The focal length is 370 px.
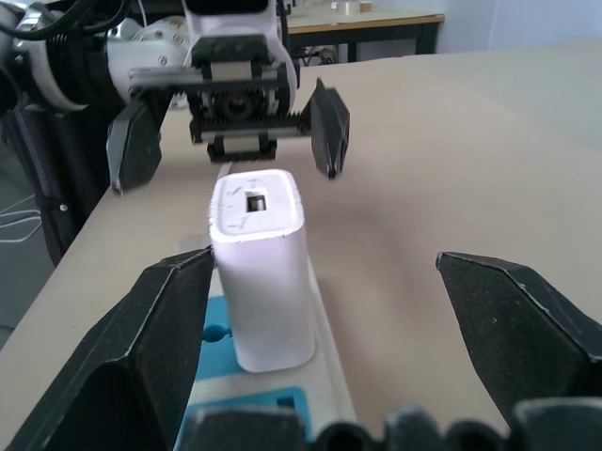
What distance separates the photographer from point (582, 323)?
6.3 centimetres

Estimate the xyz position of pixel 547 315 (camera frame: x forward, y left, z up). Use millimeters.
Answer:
(64, -44, -16)

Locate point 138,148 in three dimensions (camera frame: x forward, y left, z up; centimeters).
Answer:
(15.3, 6.5, 3.2)

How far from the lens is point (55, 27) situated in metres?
0.237

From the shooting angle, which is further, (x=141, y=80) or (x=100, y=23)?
(x=100, y=23)

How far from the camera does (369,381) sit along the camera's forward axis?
132mm

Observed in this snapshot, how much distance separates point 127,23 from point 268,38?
140 mm

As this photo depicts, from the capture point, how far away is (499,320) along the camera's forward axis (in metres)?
0.076

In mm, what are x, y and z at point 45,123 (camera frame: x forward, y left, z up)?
(565, 387, 157)

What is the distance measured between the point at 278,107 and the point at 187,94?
46 millimetres

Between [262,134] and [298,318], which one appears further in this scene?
[262,134]

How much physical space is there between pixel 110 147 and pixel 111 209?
15.8 cm

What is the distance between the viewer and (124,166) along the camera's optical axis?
0.455ft

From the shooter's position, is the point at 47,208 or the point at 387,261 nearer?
the point at 387,261

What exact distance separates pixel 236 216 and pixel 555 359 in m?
0.075

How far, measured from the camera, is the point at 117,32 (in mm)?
257

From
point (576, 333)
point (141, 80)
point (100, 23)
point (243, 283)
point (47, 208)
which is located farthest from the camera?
point (47, 208)

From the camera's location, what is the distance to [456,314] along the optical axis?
0.093 metres

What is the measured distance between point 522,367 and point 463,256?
0.096 feet

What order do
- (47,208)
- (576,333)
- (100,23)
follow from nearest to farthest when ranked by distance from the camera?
1. (576,333)
2. (100,23)
3. (47,208)

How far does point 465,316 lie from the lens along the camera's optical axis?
0.290 feet

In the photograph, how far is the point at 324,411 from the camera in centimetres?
10.6
